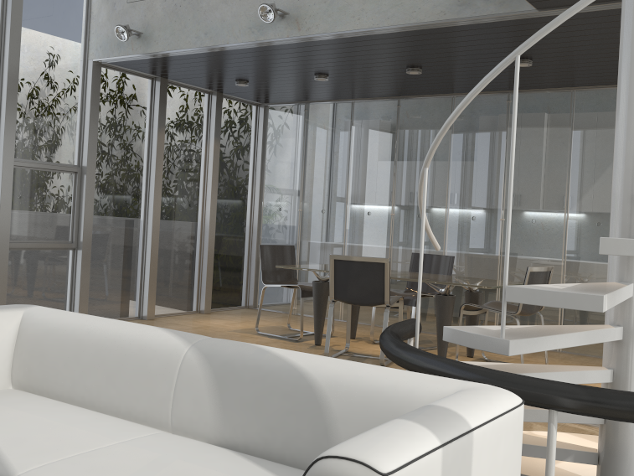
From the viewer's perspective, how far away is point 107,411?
10.1ft

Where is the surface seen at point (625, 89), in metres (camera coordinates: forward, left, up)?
(3.36, -1.41, 0.68)

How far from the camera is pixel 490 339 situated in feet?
9.23

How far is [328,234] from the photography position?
30.1 ft

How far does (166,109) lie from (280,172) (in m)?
1.85

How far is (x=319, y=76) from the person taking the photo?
24.8 ft

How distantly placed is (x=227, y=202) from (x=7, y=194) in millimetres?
3112

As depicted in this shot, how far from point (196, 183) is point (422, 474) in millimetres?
7558

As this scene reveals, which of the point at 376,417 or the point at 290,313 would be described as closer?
the point at 376,417

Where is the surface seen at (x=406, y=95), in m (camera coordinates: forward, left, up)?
(8.43, -1.02, 1.63)

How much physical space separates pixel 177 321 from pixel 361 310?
215 centimetres

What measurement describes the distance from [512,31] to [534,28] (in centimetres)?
17

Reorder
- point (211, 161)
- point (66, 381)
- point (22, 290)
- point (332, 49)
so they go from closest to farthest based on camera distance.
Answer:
point (66, 381) → point (332, 49) → point (22, 290) → point (211, 161)

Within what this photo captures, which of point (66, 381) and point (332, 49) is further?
point (332, 49)

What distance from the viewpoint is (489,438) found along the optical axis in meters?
2.03

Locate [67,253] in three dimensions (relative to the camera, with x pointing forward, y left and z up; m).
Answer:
(7.53, 2.50, -0.15)

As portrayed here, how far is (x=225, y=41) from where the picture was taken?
6486 mm

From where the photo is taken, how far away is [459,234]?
8185 millimetres

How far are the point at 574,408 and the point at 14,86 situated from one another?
19.6 feet

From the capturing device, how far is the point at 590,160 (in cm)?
738

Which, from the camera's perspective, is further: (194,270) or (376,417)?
(194,270)

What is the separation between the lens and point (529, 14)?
497 cm

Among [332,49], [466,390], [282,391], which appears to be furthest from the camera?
[332,49]
